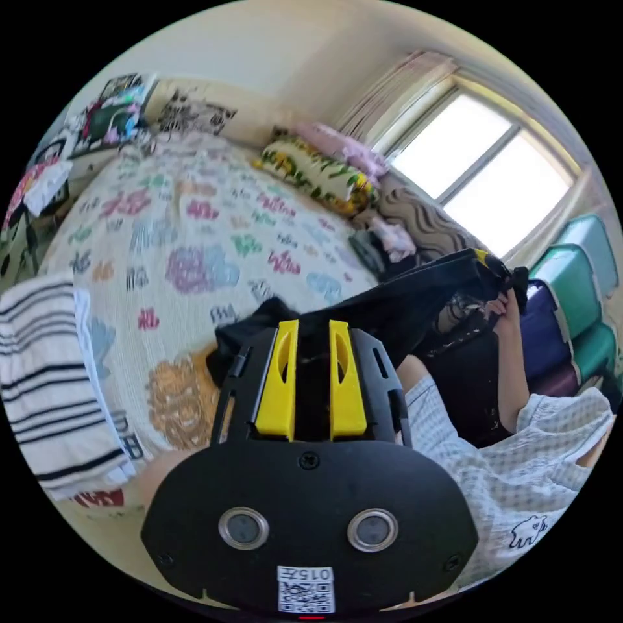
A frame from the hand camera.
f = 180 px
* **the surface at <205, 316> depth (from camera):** 32.0 centimetres
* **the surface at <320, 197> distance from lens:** 103.0 centimetres
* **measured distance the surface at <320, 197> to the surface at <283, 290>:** 90.6 centimetres
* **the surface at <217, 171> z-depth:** 65.3 centimetres
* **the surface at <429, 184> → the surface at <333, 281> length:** 148.8 centimetres
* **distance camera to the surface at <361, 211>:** 113.2 centimetres
